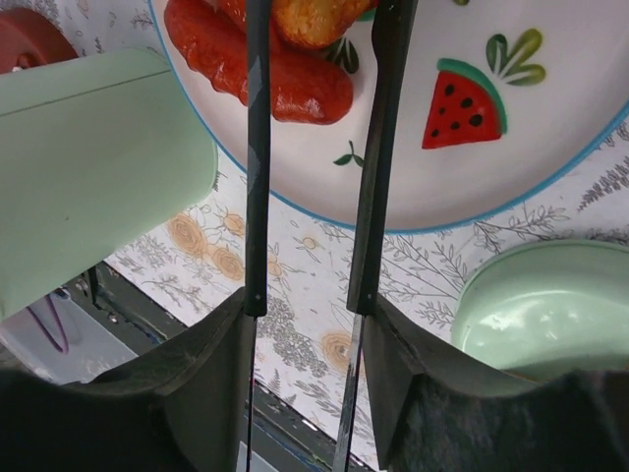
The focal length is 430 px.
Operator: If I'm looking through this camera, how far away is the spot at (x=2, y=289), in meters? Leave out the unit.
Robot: 0.171
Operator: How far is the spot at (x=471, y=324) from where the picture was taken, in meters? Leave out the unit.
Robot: 0.194
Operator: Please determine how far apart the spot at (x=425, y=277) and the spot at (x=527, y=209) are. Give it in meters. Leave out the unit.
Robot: 0.064
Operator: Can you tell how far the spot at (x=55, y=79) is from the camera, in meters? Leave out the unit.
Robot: 0.197
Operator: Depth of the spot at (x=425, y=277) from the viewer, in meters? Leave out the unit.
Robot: 0.223
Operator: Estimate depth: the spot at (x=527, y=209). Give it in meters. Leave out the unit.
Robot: 0.178
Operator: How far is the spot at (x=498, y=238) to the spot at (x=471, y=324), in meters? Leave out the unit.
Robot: 0.041
